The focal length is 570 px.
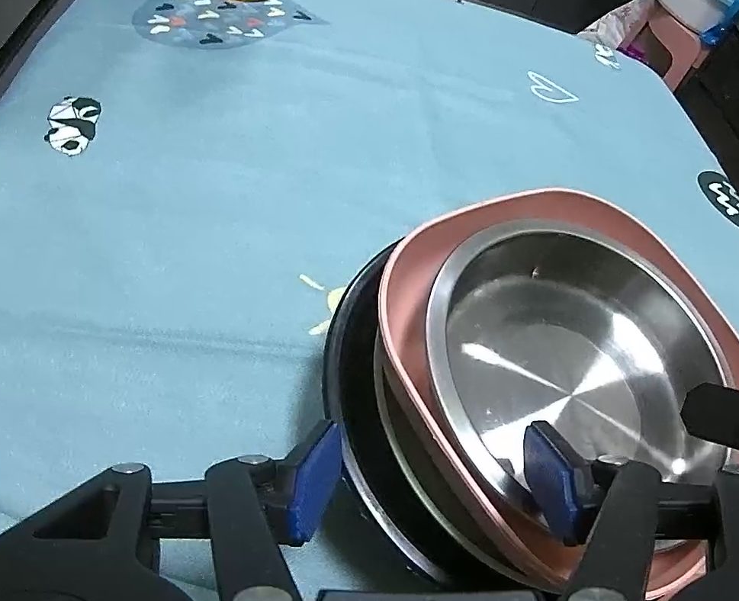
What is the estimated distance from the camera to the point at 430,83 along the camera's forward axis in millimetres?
388

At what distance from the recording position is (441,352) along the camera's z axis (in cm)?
15.1

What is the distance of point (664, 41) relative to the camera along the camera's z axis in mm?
1062

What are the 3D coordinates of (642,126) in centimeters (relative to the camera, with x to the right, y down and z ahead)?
(24.2, -15.7, 45.5)

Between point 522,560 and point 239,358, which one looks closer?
point 522,560

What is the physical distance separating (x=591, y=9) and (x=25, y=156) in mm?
1744

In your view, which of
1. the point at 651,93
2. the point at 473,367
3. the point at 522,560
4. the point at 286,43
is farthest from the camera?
the point at 651,93

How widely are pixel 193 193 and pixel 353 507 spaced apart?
168mm

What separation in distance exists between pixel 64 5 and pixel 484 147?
57.1 centimetres

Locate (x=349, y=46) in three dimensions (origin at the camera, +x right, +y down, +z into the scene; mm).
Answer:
(-18, -185, 390)

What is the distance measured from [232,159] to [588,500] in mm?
253

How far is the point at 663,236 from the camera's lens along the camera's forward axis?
0.361 metres

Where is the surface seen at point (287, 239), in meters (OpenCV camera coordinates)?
(-0.039, -0.029, 0.270)

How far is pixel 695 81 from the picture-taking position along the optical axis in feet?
3.342

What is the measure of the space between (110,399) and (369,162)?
19.3cm

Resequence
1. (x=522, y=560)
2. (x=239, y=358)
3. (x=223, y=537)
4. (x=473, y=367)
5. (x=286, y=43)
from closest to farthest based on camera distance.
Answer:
(x=223, y=537)
(x=522, y=560)
(x=473, y=367)
(x=239, y=358)
(x=286, y=43)

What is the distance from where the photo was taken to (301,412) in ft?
0.722

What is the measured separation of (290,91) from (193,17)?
4.51 inches

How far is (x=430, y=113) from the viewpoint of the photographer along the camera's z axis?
1.199 ft

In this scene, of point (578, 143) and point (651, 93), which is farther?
point (651, 93)

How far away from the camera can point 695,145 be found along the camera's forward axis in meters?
0.473

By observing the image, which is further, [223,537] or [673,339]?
[673,339]

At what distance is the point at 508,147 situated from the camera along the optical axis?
14.45 inches
